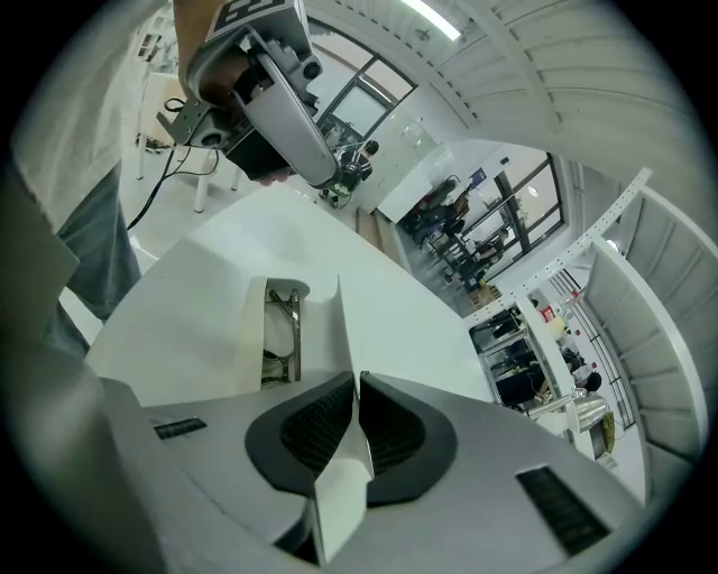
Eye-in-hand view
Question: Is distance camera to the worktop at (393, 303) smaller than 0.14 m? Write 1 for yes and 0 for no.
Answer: 0

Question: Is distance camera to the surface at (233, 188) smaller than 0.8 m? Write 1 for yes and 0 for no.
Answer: 0

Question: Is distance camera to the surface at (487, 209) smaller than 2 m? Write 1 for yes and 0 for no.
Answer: 0

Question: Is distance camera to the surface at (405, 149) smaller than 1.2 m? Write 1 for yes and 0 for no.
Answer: 0

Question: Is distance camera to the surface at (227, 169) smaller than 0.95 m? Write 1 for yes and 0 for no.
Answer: 0

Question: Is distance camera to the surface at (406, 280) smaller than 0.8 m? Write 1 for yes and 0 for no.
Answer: 1

